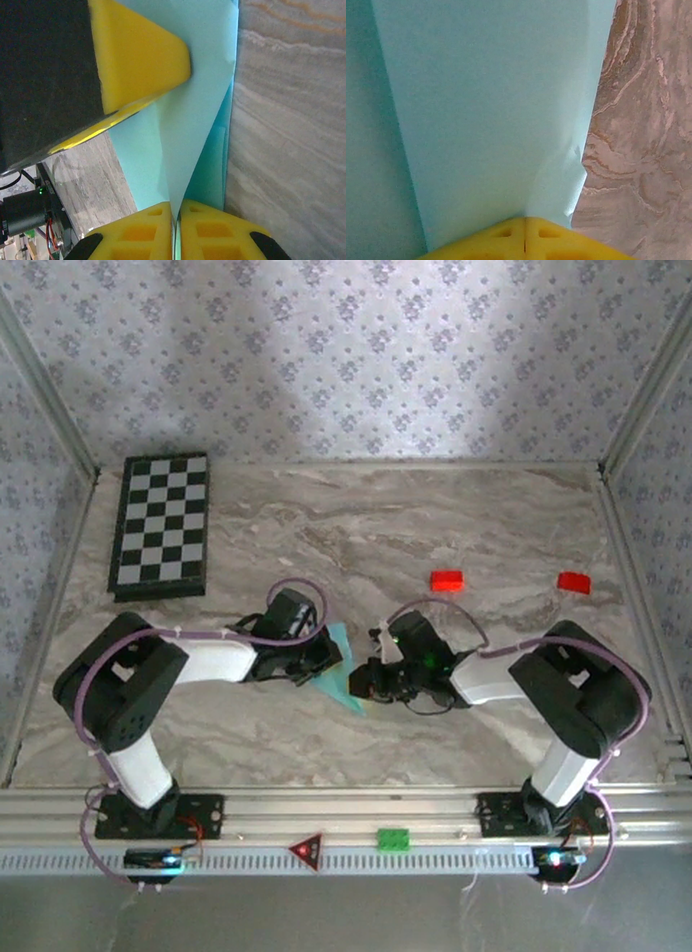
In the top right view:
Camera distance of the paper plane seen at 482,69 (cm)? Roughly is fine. The camera is separated from the paper plane seen at 482,69 by 7 cm.
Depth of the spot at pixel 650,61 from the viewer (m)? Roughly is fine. The z-distance from the camera to the spot at pixel 650,61 is 0.11 m.
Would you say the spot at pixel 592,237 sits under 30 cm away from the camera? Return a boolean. True
